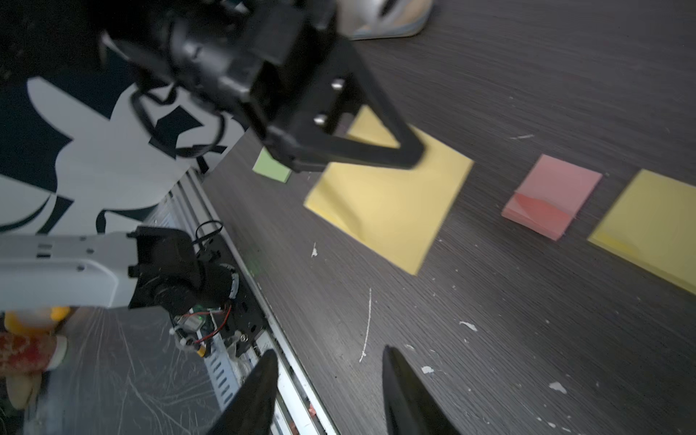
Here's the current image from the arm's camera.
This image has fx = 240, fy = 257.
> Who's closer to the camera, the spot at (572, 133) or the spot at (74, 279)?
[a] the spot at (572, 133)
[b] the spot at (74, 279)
b
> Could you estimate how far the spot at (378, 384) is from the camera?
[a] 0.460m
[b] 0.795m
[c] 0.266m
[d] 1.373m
c
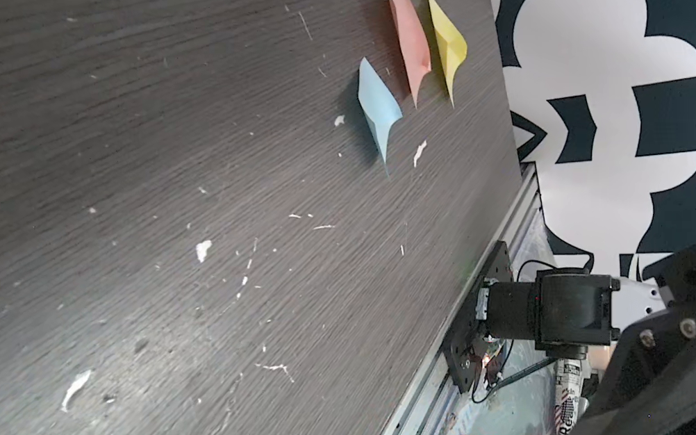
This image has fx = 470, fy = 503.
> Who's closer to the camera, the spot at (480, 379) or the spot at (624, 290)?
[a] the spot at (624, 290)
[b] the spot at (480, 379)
a
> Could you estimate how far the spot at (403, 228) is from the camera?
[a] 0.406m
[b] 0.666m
a
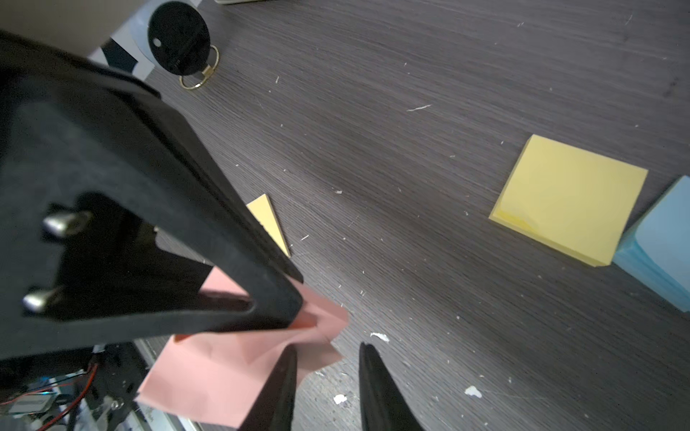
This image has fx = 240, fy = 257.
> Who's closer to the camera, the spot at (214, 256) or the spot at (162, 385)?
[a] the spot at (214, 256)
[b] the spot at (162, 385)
a
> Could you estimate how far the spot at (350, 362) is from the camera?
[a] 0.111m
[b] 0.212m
b
